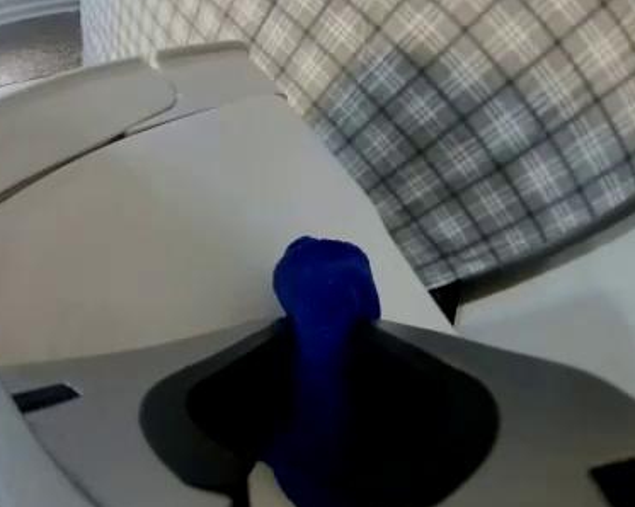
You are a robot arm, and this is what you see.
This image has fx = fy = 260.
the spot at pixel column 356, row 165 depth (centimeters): 38.0
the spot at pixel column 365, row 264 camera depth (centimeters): 12.1
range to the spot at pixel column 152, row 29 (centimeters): 41.6
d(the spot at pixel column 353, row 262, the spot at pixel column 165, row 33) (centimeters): 67.9
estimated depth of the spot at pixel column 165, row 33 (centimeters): 40.1
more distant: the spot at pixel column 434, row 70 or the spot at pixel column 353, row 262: spot at pixel column 434, row 70
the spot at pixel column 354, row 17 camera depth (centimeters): 23.7
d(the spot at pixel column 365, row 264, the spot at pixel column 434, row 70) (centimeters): 27.8
